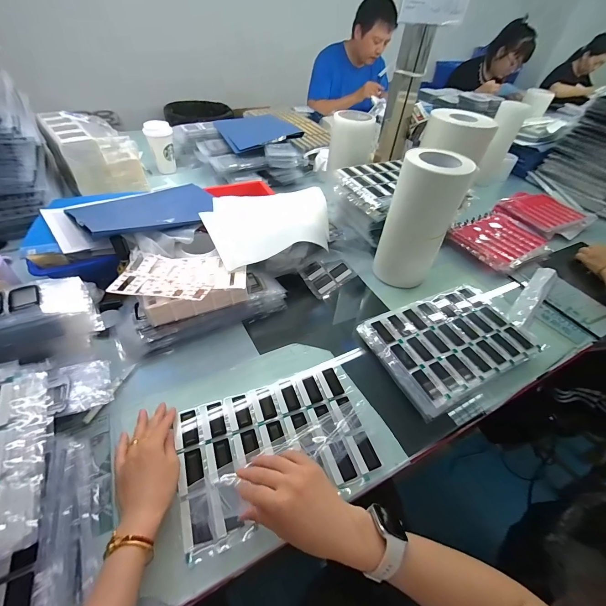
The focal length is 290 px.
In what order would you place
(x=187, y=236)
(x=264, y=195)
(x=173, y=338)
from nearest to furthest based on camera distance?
(x=173, y=338), (x=187, y=236), (x=264, y=195)

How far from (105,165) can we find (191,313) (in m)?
0.63

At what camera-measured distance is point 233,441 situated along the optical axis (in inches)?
17.50

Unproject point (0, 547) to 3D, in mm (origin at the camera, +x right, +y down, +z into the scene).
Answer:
(-278, 225, 268)

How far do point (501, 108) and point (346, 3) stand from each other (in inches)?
49.36

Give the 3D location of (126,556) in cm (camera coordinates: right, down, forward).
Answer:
(-18.3, 26.3, 30.3)

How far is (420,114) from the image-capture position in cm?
95.7

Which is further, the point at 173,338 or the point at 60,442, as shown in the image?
the point at 173,338

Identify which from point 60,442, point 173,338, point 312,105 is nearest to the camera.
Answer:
point 60,442

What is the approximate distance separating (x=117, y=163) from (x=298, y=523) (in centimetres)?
100.5

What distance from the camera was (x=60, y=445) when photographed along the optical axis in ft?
1.27

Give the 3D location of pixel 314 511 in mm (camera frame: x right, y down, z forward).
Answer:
(12, 222, 312)

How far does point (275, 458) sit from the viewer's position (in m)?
0.37

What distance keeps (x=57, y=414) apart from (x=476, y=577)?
54.8 cm

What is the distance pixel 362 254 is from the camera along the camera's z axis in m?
0.75

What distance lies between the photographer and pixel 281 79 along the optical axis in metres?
2.26

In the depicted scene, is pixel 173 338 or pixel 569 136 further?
pixel 569 136

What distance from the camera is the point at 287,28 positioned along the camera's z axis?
78.91 inches

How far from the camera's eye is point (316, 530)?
30.7 centimetres

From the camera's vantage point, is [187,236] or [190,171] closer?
[187,236]

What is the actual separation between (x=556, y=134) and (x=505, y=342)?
4.045 ft

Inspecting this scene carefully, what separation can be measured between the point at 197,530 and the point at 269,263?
1.629ft

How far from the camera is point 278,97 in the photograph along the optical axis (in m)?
2.38
